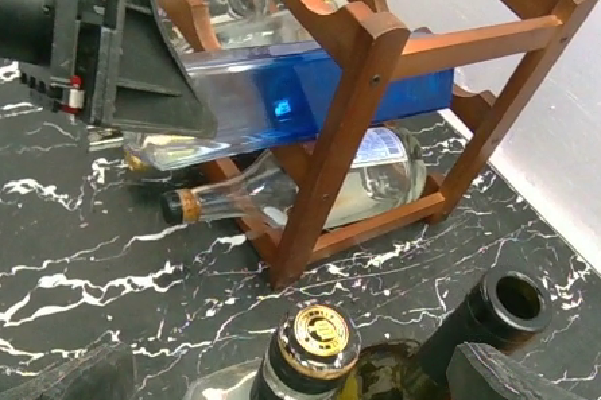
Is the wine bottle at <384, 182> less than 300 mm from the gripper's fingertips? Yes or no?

no

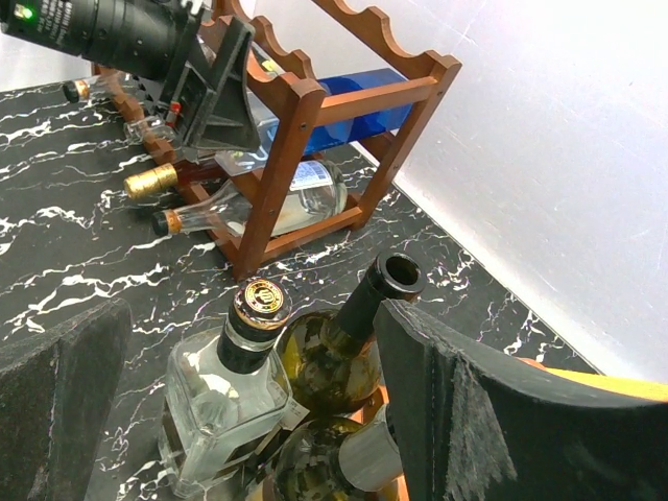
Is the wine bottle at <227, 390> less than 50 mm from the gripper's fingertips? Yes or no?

no

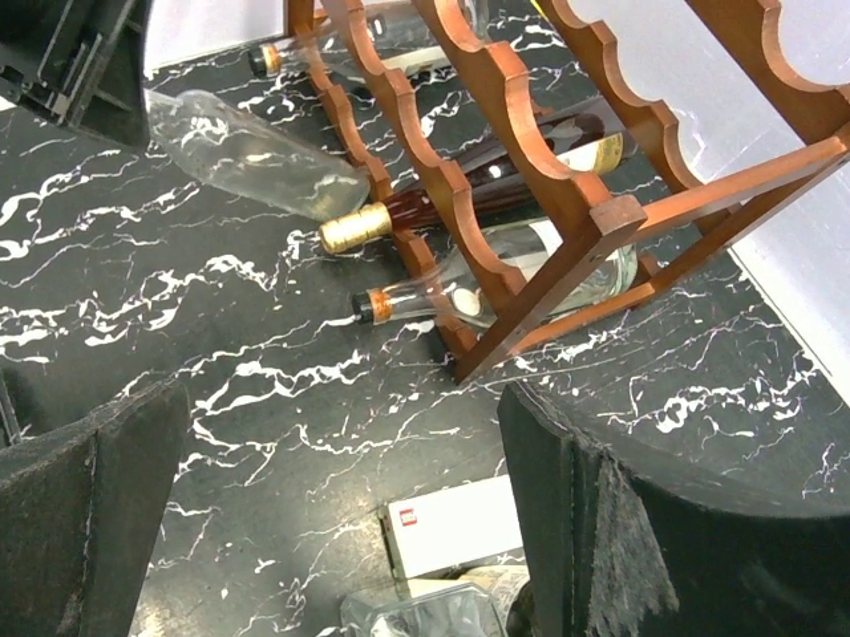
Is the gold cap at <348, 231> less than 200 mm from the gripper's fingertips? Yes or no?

no

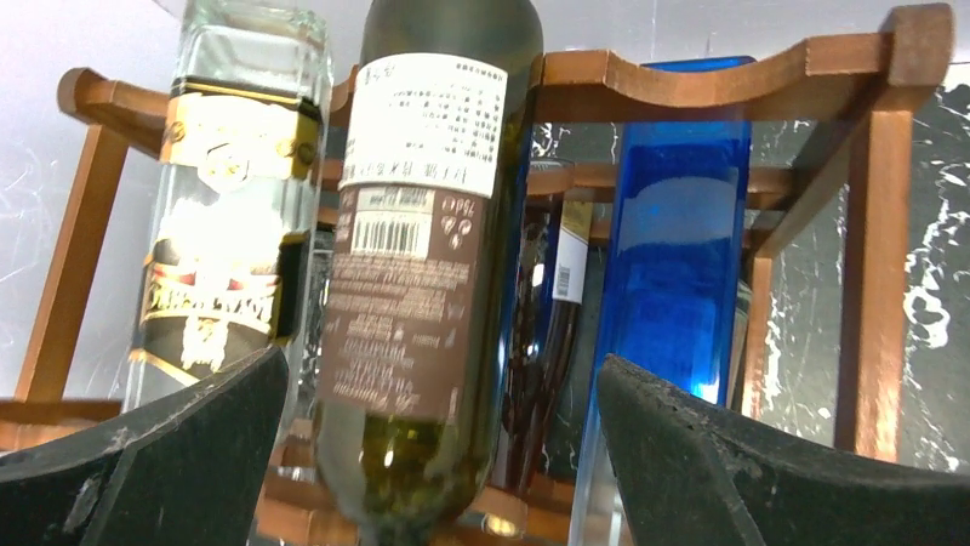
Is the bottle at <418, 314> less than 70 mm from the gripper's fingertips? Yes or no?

yes

